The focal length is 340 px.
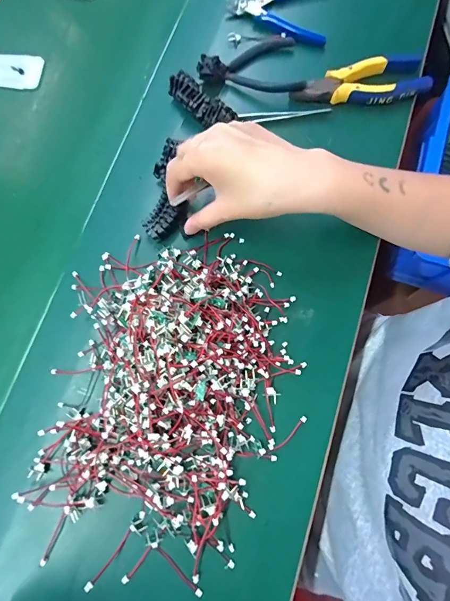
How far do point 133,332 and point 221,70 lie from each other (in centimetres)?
30.4

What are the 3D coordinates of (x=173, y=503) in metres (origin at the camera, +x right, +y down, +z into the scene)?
(-0.044, 0.177, 0.296)

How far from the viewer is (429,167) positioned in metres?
0.643

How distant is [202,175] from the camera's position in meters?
0.275

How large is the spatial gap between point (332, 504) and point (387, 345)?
19.2 centimetres

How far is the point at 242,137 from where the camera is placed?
0.264 m

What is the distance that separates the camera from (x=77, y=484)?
301 millimetres

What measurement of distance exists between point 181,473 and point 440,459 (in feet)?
0.655

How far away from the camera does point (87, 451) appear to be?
29.5cm

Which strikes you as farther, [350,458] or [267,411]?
[350,458]

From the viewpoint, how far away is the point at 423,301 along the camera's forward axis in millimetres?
839

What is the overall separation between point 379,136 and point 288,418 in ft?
1.136

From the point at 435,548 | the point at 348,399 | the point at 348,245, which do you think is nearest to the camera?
the point at 435,548

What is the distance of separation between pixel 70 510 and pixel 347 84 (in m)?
0.500

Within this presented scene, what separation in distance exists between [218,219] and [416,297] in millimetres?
746

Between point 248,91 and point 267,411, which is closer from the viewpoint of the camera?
point 267,411

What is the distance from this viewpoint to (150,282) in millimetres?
322

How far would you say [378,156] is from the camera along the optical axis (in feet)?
1.366

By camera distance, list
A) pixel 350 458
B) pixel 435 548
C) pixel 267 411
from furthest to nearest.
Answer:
pixel 350 458 > pixel 267 411 > pixel 435 548

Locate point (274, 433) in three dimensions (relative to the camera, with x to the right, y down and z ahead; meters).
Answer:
(0.046, 0.122, 0.310)

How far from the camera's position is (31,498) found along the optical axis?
0.287 meters

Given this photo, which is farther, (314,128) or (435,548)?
(314,128)

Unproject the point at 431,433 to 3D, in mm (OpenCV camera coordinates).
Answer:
(147, 94, 236)
